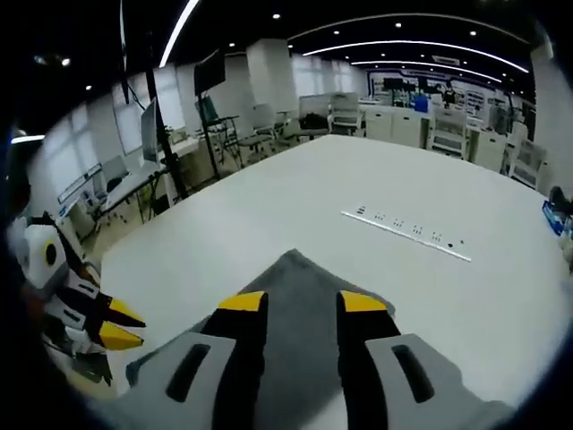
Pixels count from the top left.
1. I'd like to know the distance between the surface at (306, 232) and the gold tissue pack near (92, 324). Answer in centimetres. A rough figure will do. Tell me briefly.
This photo doesn't show any gold tissue pack.
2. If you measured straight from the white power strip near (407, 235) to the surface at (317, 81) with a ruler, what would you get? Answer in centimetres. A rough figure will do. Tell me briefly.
Looks like 600 centimeters.
